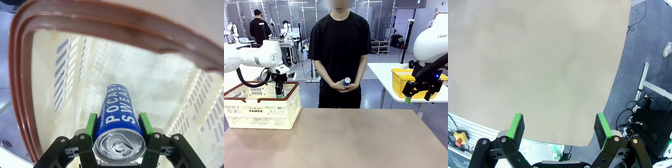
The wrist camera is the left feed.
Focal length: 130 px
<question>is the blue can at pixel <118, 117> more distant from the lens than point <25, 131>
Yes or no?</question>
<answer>Yes</answer>
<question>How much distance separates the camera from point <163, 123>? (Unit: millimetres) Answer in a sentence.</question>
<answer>From the lens, point <163, 123> is about 307mm away.</answer>
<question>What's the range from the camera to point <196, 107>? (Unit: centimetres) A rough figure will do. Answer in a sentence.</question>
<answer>Point <196, 107> lies at roughly 22cm from the camera.</answer>
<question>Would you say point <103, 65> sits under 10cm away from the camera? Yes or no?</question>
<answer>No</answer>
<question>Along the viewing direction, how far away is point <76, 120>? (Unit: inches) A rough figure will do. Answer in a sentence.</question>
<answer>The depth of point <76, 120> is 11in.</answer>
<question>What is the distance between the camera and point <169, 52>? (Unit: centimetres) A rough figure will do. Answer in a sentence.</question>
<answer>From the viewpoint of this photo, point <169, 52> is 5cm away.</answer>
